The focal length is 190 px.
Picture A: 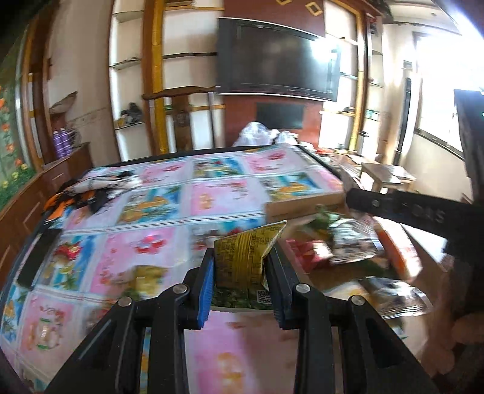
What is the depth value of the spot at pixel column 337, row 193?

0.308 m

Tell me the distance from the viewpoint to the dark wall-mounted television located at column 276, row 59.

1.189 m

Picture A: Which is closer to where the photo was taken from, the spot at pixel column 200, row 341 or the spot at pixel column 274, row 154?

The spot at pixel column 200, row 341

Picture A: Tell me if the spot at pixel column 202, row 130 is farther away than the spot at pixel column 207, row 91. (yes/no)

Yes

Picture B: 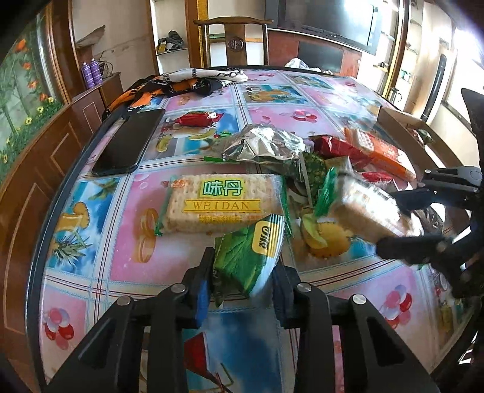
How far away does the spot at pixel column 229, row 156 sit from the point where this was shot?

0.169 m

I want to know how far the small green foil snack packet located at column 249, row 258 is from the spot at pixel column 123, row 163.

0.197 m

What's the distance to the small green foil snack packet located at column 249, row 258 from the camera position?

0.091 m

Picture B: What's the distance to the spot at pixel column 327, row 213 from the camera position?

0.110 m

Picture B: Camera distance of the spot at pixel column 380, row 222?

0.094 m

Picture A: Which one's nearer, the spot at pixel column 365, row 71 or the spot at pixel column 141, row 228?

The spot at pixel column 141, row 228

